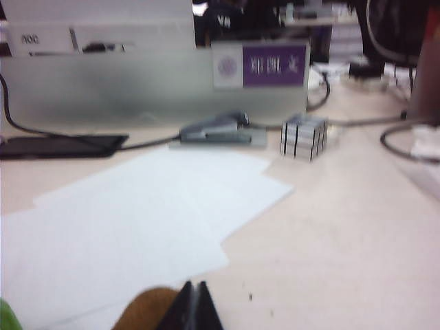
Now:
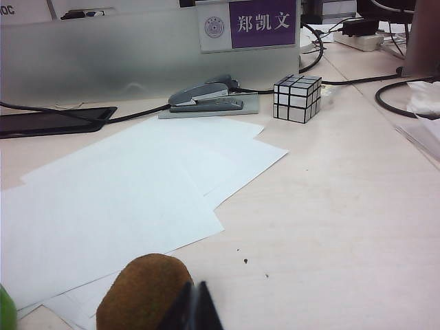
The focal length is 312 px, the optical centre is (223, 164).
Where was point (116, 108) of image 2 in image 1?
[127, 136]
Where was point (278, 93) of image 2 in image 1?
[285, 132]
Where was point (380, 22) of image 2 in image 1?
[385, 64]
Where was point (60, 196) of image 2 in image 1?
[70, 221]
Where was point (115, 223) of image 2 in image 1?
[122, 251]
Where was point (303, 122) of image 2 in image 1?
[309, 160]
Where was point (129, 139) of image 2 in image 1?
[140, 168]
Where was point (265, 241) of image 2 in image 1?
[270, 278]
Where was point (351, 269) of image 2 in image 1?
[355, 311]
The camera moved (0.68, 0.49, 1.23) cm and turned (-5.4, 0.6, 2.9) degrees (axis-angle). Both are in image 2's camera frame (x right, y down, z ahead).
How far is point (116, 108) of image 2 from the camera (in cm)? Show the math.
In image 1: (127, 136)
Lens distortion: small
With the camera's turn undone = (127, 136) rotated by (5.4, -0.6, -2.9) degrees = (120, 111)
Shift in x = 120 - 116 = 4 px, too small to triangulate
Estimated depth ≈ 62.6 cm
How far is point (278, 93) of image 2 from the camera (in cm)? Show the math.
In image 1: (285, 132)
Lens distortion: small
With the camera's turn undone = (285, 132) rotated by (5.4, -0.6, -2.9) degrees = (280, 99)
Shift in y = 99 - 93 = 6 px, too small to triangulate
Estimated depth ≈ 49.6 cm
